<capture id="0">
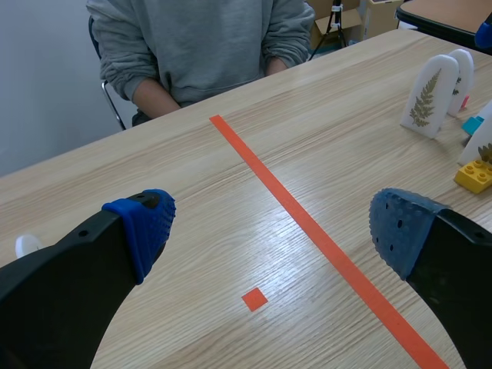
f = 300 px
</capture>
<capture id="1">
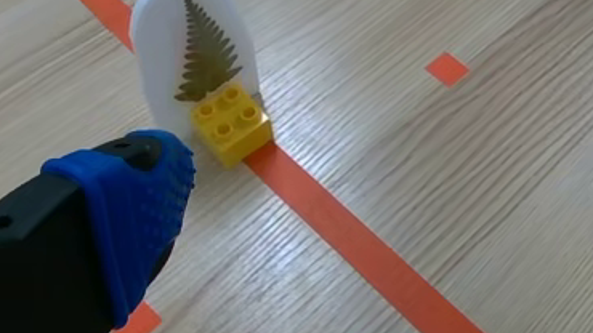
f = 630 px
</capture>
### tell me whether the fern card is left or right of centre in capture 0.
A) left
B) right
B

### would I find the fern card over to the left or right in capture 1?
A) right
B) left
B

